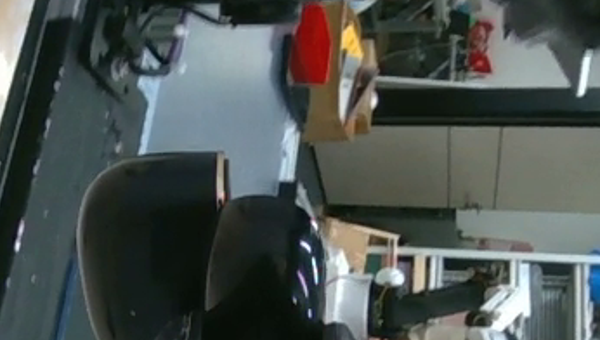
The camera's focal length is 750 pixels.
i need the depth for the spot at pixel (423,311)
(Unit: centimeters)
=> 113.0 centimeters
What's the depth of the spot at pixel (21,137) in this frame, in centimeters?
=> 43.1 centimeters
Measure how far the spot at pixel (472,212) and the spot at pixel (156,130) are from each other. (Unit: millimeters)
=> 4597 millimeters
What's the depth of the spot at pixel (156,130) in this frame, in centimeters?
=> 59.2 centimeters
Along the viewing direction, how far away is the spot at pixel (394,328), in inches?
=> 45.1 inches
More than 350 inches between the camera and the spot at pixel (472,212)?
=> No
